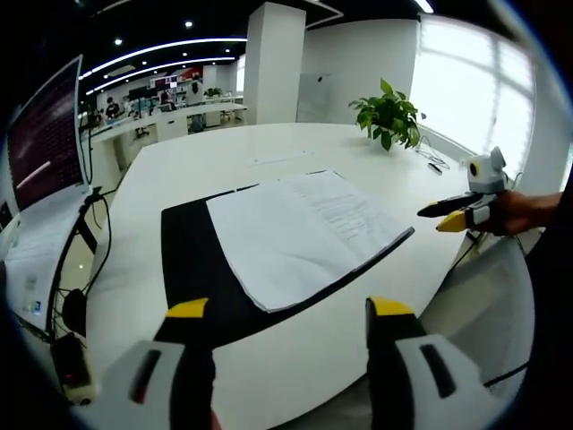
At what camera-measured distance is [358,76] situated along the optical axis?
7.134 feet

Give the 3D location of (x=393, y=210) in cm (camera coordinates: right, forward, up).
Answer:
(26.4, 42.5, 1.1)

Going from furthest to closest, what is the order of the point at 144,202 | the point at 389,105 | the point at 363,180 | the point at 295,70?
the point at 295,70 → the point at 389,105 → the point at 363,180 → the point at 144,202

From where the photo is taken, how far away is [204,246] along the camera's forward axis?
0.973 ft

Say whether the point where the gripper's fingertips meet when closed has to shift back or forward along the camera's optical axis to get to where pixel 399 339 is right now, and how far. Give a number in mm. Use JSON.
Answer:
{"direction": "back", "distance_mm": 60}

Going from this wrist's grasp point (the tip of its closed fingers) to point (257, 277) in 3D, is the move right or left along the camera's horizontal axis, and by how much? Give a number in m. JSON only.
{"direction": "left", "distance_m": 0.048}

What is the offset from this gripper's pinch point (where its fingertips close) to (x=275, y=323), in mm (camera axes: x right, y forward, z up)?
(-20, 93, -77)

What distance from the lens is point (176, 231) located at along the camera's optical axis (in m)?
0.316

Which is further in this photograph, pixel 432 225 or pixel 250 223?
pixel 432 225

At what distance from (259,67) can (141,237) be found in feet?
9.312

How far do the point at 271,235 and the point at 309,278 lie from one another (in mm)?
105

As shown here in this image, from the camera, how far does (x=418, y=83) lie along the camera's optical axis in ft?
5.117

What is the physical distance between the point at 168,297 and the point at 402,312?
10.90 inches

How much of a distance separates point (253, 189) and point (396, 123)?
70.6 centimetres

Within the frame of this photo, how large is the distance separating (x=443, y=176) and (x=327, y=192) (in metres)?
0.828

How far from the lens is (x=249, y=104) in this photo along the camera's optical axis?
8.578 ft

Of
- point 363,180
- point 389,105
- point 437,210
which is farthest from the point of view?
point 389,105

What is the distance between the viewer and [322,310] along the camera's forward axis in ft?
0.744

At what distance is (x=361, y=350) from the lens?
0.178 meters

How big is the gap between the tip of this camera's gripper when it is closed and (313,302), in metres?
0.138

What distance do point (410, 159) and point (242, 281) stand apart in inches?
41.45

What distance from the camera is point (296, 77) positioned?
2475mm

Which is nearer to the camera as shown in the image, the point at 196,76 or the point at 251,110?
the point at 251,110

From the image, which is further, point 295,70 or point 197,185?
point 295,70

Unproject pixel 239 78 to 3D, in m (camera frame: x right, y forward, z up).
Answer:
(-1.788, 5.359, 4.959)

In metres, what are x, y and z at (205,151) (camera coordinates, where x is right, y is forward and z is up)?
(-0.328, 0.662, 0.249)

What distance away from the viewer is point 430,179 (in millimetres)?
660
